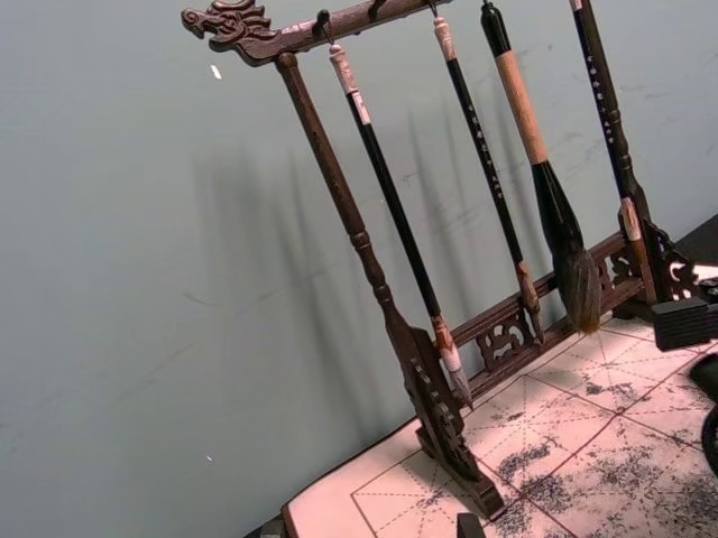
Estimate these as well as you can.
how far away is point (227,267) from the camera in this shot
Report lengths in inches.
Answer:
13.7
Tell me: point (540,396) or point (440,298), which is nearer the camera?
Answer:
point (540,396)
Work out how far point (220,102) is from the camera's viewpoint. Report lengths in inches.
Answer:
12.9
